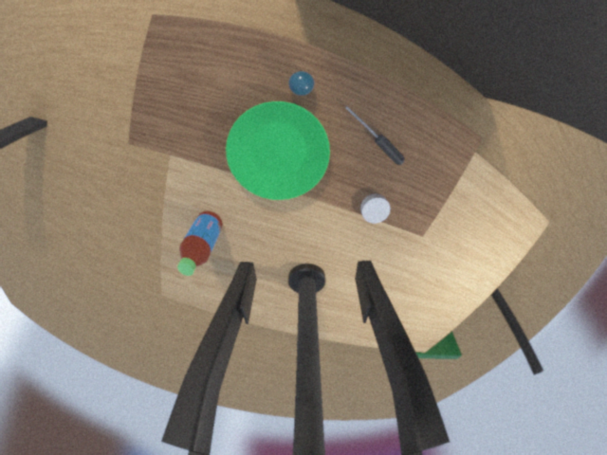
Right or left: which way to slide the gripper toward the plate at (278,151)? Easy: left.
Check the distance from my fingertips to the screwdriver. roughly 0.321 m
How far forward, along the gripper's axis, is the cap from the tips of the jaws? Still 0.292 m.
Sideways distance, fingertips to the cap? My estimate is 0.135 m to the right.
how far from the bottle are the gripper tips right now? About 0.310 m from the bottle.
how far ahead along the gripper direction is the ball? Approx. 0.271 m.
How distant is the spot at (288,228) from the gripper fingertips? Approximately 0.359 m.
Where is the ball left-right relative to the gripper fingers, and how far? 0.007 m to the left.
